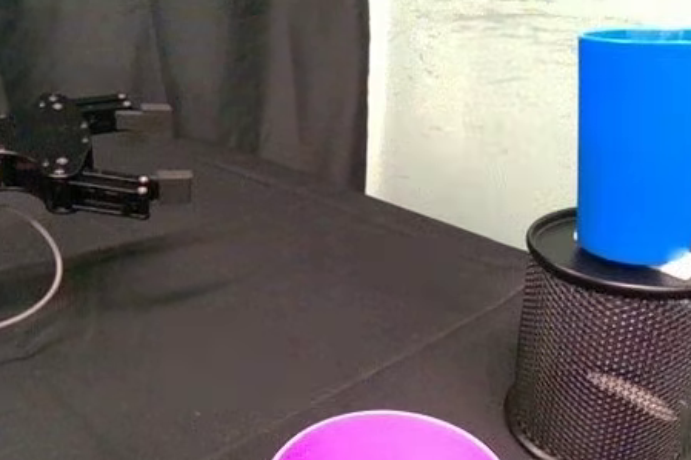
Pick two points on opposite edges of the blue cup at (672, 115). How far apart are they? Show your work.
Physical size ≈ 9.2 cm
Opposite edges: (670, 264), (674, 28)
Apparent size = √((674 − 670)² + (264 − 28)²) = 236 px
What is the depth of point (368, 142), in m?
1.002
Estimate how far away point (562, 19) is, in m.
0.713
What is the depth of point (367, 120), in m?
0.940
